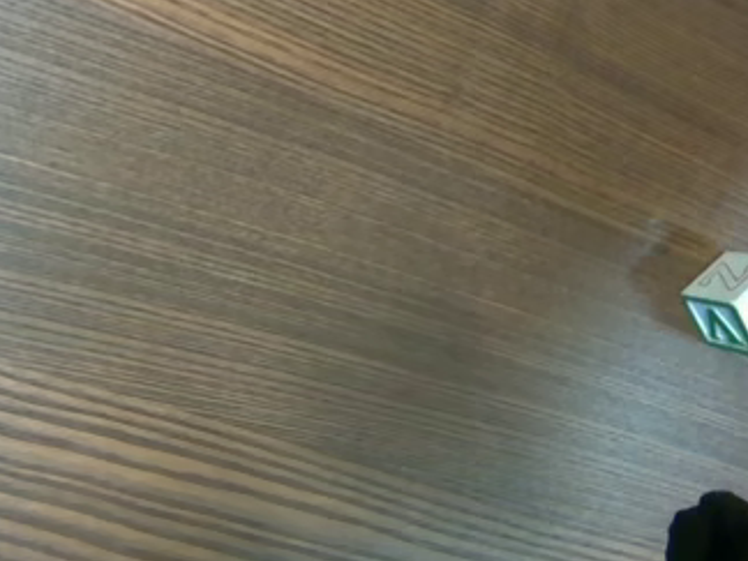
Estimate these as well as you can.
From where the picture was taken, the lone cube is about 0.29 m away.
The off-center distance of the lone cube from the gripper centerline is 0.16 m to the right.
